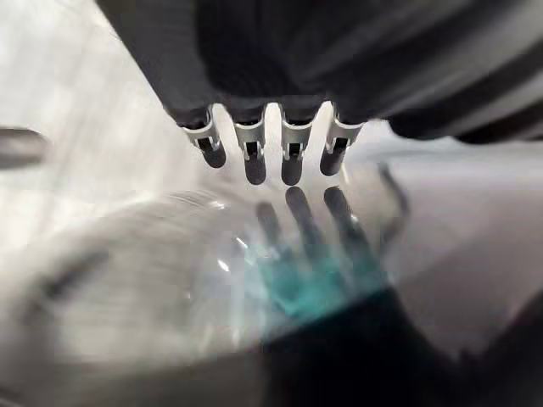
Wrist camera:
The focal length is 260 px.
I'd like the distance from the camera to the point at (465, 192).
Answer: 248 mm
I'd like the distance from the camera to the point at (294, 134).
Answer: 135 mm
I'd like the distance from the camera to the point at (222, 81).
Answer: 75 mm
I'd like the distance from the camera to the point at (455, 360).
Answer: 204 mm
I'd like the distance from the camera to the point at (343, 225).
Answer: 326 mm
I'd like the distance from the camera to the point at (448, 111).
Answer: 88 mm
